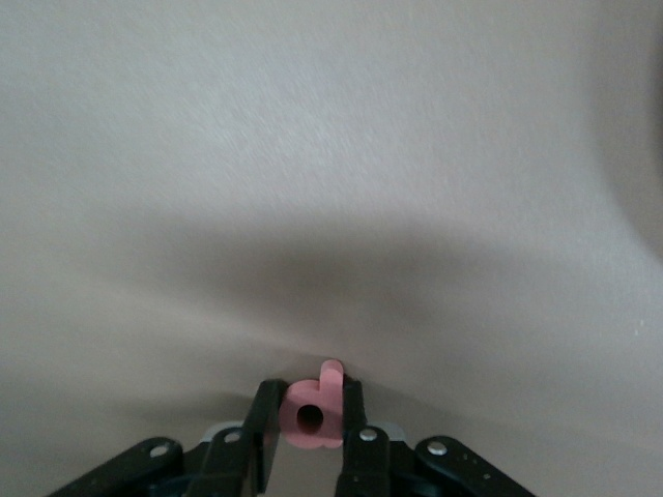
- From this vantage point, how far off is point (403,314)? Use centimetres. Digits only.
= 15.6
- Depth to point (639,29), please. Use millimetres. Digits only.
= 143
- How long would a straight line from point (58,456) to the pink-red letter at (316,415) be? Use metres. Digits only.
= 0.107
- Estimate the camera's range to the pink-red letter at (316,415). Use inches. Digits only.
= 6.2
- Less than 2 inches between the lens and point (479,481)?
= no
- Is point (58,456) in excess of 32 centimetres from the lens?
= no
